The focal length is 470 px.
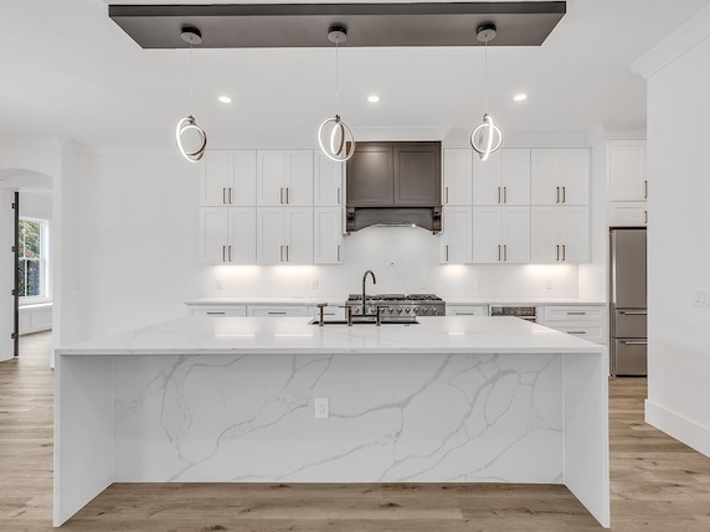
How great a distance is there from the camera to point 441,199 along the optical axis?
5.23 m

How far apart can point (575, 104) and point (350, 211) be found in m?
2.48

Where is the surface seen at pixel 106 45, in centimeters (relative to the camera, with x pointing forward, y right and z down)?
(315, -164, -146)

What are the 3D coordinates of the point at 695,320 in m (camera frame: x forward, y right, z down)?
(3.02, 2.20, 0.35)

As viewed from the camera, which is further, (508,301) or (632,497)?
(508,301)

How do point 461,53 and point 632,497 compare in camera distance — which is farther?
point 461,53

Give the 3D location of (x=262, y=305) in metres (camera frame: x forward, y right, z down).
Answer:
(5.12, -1.00, 0.43)

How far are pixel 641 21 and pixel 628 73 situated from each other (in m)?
0.85

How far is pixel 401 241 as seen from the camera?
567cm

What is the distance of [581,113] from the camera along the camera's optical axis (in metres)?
4.58

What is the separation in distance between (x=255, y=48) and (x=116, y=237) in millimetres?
3670

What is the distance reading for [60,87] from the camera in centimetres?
390

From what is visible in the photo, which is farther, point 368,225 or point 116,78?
point 368,225

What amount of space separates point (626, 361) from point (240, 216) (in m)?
4.51

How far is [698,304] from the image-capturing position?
298 cm

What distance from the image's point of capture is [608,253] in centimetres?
504

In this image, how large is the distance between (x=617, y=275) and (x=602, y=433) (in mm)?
3355

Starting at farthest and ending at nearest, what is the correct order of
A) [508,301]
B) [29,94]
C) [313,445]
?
[508,301]
[29,94]
[313,445]

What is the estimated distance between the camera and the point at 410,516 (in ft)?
7.38

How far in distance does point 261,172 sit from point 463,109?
2.37m

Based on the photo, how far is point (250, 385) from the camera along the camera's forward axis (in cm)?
260

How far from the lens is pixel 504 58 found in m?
3.34

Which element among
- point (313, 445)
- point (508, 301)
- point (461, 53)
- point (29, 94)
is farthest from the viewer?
point (508, 301)
